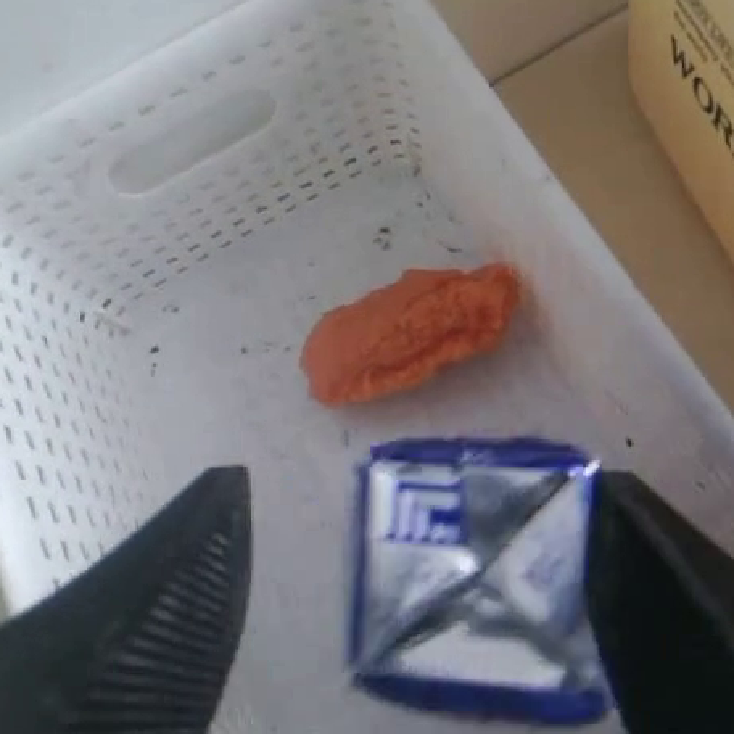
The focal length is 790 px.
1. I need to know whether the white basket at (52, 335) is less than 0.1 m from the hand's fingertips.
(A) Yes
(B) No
(B)
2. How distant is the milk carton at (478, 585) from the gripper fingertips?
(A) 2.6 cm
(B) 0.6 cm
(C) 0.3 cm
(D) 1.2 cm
(A)
